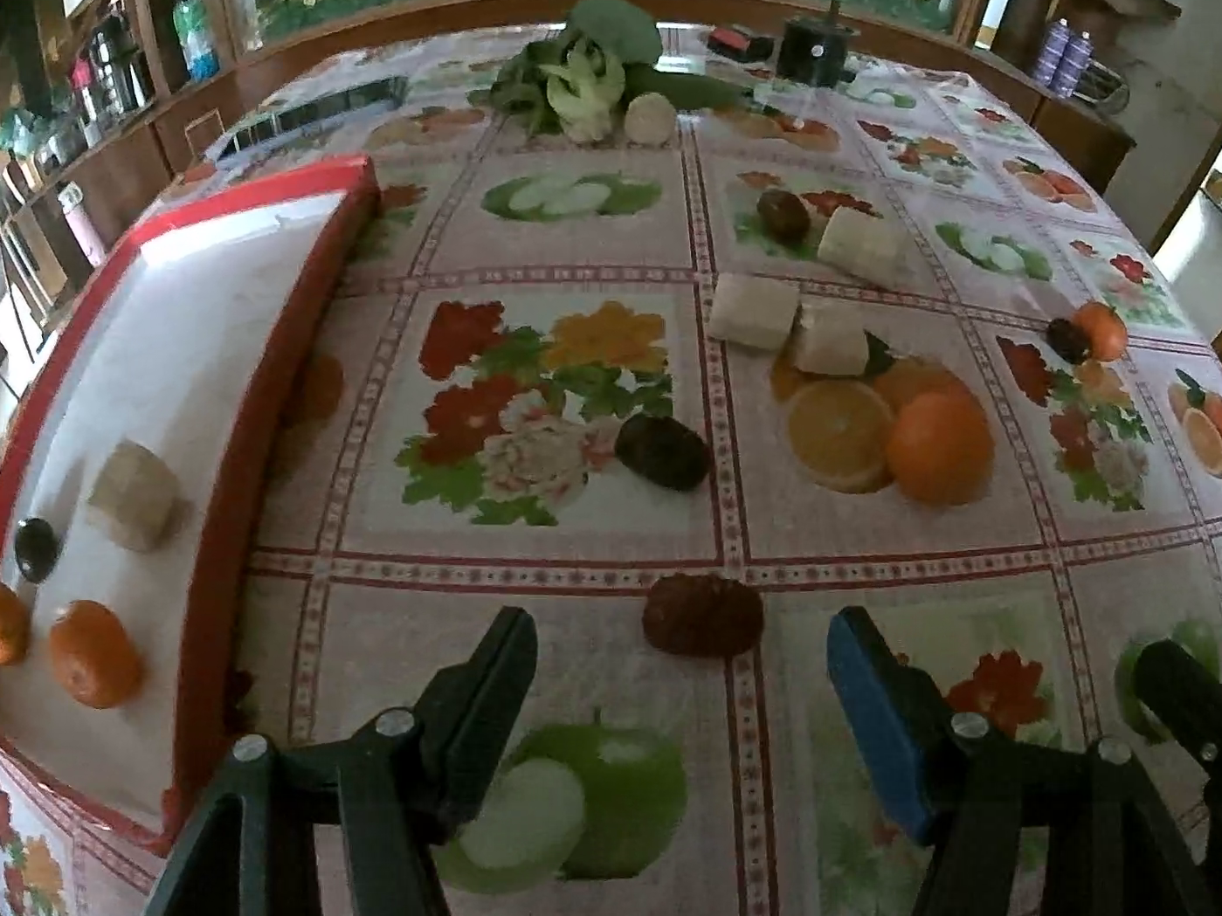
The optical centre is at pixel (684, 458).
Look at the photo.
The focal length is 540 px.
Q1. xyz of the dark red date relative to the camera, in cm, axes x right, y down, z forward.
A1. [0.5, 3.4, 12.6]

